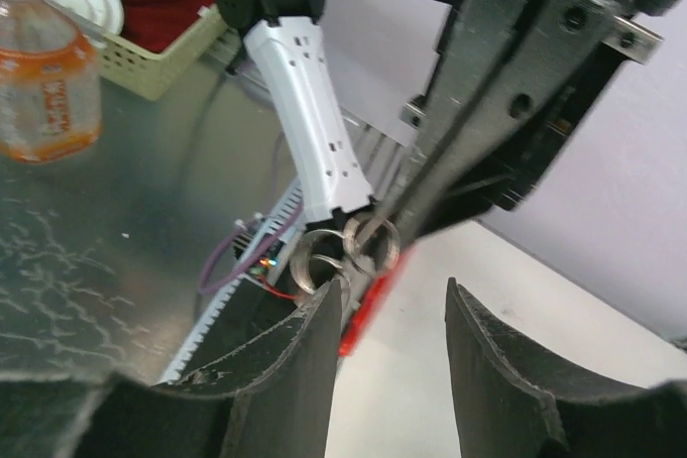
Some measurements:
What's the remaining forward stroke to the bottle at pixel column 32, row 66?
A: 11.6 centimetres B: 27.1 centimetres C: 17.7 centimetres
B
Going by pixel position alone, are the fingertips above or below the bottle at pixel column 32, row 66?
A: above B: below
B
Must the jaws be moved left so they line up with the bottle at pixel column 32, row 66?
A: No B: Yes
B
